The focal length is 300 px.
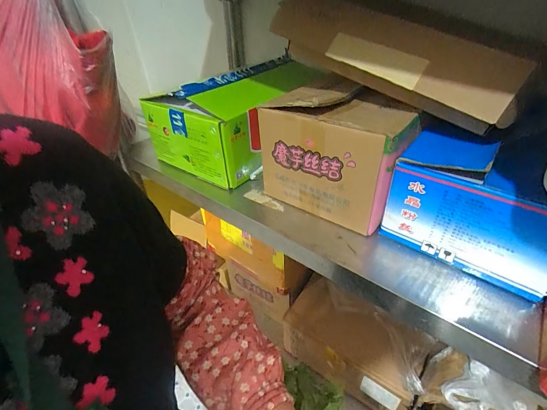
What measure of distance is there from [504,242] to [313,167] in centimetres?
27.2

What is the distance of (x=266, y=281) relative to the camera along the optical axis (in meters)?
0.729

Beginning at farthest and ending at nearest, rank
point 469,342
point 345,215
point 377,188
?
point 345,215
point 377,188
point 469,342

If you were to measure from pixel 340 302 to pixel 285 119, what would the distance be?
405mm

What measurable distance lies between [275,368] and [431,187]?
0.972 feet

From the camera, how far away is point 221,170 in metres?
0.610

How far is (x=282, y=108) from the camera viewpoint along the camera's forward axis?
0.486 meters

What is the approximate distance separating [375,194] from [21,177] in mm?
414

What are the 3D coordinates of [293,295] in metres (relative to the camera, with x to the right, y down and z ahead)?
(0.051, 0.229, 0.754)

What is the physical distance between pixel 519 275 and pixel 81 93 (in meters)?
0.773

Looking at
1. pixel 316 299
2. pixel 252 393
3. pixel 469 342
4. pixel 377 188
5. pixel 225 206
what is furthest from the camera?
pixel 316 299

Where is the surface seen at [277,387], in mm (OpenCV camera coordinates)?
(5, 189, 308)

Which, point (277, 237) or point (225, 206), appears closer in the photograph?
point (277, 237)

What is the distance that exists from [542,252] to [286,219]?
34.6 centimetres

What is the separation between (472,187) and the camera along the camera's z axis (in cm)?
36.5

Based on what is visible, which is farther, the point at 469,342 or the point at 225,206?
the point at 225,206

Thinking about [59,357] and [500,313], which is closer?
[59,357]

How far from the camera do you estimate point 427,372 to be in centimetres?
54.7

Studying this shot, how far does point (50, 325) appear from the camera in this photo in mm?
187

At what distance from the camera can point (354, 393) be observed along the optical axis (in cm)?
66.4

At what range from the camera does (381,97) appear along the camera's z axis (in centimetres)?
48.6

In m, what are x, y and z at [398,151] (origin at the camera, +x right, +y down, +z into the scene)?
(0.172, -0.074, 0.412)

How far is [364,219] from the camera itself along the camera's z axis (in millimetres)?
489
